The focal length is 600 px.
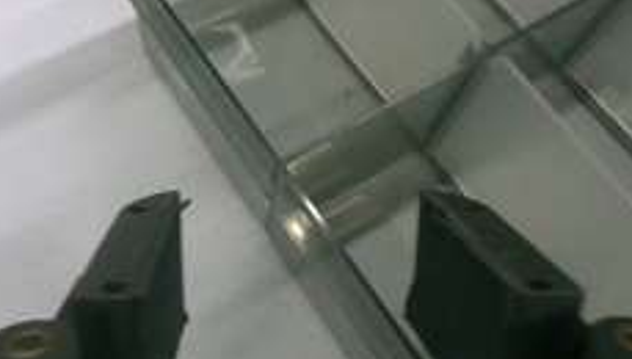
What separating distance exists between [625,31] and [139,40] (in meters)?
0.123

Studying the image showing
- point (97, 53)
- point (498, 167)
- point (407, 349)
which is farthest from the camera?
point (97, 53)

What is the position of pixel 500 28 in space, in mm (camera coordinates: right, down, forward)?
(53, -43, 180)

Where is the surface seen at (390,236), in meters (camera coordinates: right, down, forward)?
(0.018, 0.014, 0.148)

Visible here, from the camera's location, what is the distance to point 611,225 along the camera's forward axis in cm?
11.4

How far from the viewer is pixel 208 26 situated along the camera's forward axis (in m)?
0.165

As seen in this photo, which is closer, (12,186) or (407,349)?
(407,349)

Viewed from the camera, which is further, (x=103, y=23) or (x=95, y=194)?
(x=103, y=23)

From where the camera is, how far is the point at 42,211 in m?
0.137

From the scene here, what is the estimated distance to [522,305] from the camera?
69mm

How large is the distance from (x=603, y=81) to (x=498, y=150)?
5.3 centimetres

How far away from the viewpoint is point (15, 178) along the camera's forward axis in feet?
0.456

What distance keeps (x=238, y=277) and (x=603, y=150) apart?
10.3 cm

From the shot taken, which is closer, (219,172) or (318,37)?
(219,172)

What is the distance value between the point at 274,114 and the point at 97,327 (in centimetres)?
9.7

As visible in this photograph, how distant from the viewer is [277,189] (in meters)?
0.107

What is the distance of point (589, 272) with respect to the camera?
0.126 metres

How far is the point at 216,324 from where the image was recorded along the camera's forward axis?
0.132 meters

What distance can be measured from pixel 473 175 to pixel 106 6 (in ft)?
0.357

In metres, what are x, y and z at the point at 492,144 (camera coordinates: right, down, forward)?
(0.037, -0.007, 0.133)

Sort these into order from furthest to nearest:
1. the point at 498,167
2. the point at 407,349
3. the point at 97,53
1. the point at 97,53
2. the point at 498,167
3. the point at 407,349

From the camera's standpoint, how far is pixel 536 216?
13.3 cm

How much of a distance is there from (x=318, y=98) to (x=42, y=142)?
2.83 inches
